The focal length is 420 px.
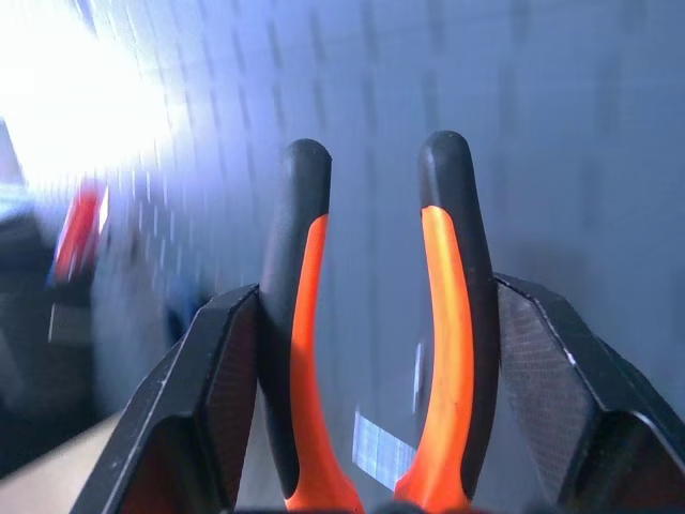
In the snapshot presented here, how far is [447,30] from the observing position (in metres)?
0.132

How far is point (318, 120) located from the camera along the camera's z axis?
0.569ft

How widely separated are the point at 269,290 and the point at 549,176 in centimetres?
9.1

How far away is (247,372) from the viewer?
8.0cm

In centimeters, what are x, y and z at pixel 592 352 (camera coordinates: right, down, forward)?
(4.0, 1.5, 6.6)

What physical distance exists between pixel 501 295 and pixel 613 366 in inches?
1.06

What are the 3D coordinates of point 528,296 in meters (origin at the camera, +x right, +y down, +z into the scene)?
(0.036, 0.007, 0.080)

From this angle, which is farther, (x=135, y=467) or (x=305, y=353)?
(x=305, y=353)

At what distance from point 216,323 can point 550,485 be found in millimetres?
63

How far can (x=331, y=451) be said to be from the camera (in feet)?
0.269

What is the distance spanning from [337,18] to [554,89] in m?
0.084

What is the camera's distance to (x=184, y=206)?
25.7 cm

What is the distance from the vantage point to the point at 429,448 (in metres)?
0.080

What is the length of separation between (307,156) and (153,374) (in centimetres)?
5.5

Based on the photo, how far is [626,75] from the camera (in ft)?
0.353

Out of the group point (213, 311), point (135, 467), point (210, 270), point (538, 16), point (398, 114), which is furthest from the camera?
point (210, 270)

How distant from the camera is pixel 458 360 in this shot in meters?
0.083

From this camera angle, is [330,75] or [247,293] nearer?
[247,293]

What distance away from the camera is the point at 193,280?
26.7cm

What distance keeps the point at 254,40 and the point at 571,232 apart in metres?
0.153

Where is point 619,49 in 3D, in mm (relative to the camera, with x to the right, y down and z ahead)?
(72, -53, 107)

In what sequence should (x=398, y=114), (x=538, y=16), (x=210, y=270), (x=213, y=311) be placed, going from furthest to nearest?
(x=210, y=270), (x=398, y=114), (x=538, y=16), (x=213, y=311)

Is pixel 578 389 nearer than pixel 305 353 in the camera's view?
Yes
